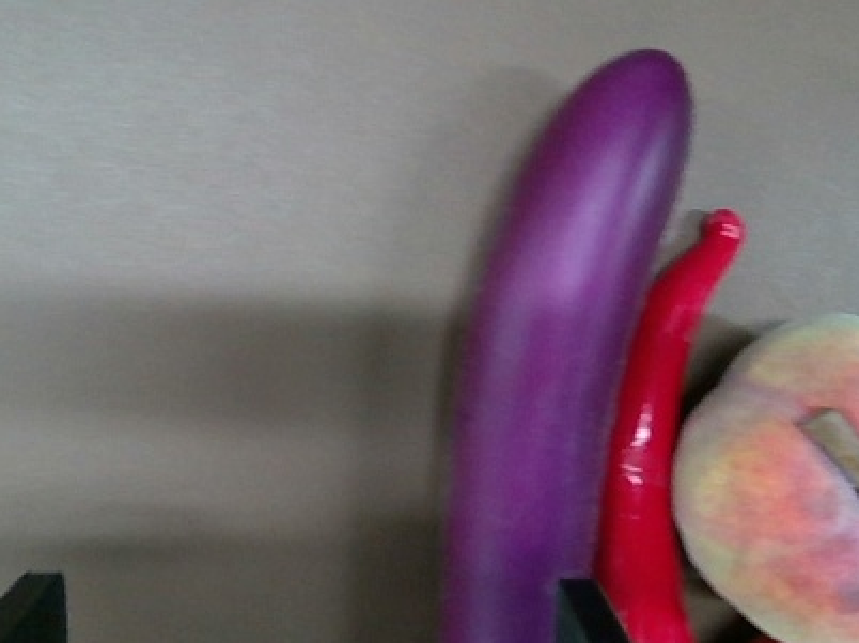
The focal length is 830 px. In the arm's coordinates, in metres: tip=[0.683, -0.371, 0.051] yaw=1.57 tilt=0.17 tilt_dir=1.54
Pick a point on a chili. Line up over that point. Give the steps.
Chili: pixel (654, 464)
Where the gripper would land: (290, 496)
Error right in the picture ≈ 0.093 m
Error up in the picture ≈ 0.008 m
Picture right, in the arm's axes = (cos(yaw), sin(yaw)) = (cos(1.57), sin(1.57)) = (0.001, 1.000)
Picture up, in the arm's axes = (-sin(yaw), cos(yaw)) = (-1.000, 0.001)
Move = error right × picture right + error up × picture up = 0.093 × (0.001, 1.000) + 0.008 × (-1.000, 0.001) = (-0.008, 0.093) m
Goal = tip + move = (0.683, -0.371) + (-0.008, 0.093) = (0.675, -0.278) m
Length of the move = √((-0.008)² + 0.093²) = 0.093 m
Lined up before the move (within 0.02 m)? 0.093 ≥ 0.02, so no
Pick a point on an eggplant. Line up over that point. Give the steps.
Eggplant: pixel (552, 443)
Where the gripper would land: (290, 496)
Error right in the picture ≈ 0.055 m
Error up in the picture ≈ 0.024 m
Picture right, in the arm's axes = (cos(yaw), sin(yaw)) = (cos(1.57), sin(1.57)) = (0.001, 1.000)
Picture up, in the arm's axes = (-sin(yaw), cos(yaw)) = (-1.000, 0.001)
Move = error right × picture right + error up × picture up = 0.055 × (0.001, 1.000) + 0.024 × (-1.000, 0.001) = (-0.024, 0.055) m
Goal = tip + move = (0.683, -0.371) + (-0.024, 0.055) = (0.659, -0.316) m
Length of the move = √((-0.024)² + 0.055²) = 0.060 m
Lined up before the move (within 0.02 m)? 0.060 ≥ 0.02, so no
